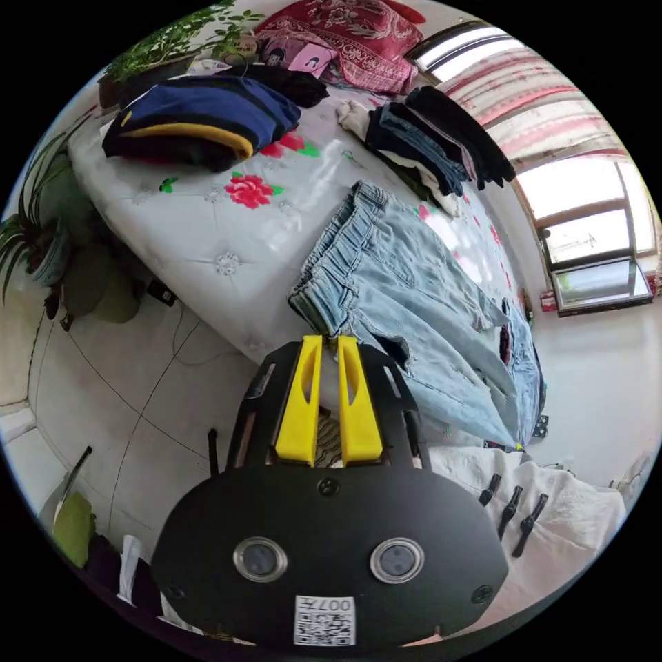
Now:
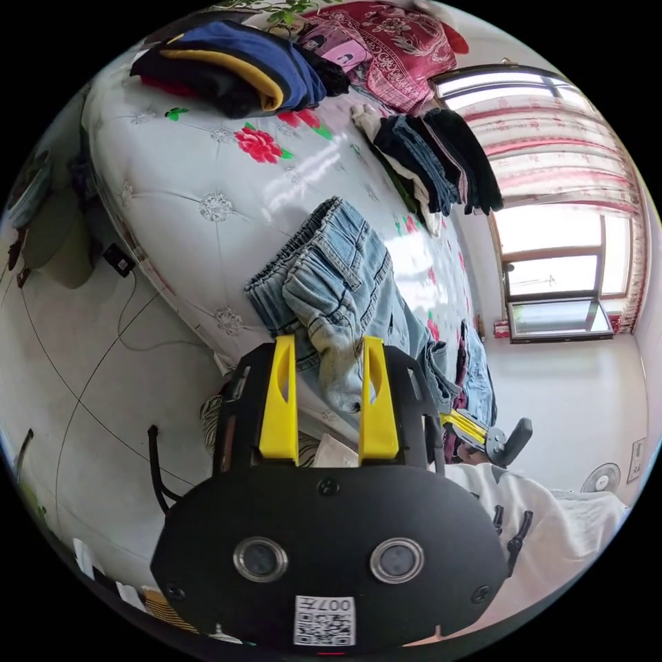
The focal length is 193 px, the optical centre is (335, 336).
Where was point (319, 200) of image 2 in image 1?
[317, 224]
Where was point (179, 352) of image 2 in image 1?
[231, 364]
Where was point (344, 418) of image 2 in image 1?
hidden
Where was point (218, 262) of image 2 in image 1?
[239, 306]
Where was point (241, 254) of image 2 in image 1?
[255, 296]
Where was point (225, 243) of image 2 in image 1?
[241, 291]
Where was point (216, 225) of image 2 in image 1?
[230, 278]
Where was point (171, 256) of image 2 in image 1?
[204, 306]
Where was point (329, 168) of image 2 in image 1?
[324, 187]
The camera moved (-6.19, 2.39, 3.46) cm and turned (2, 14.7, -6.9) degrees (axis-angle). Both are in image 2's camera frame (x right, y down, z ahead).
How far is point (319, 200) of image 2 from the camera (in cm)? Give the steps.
Match in image 1: (317, 224)
Lens distortion: too large to triangulate
Depth ≈ 26.9 cm
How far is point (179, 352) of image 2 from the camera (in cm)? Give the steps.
Match in image 1: (231, 364)
Lens distortion: too large to triangulate
Depth ≈ 73.4 cm
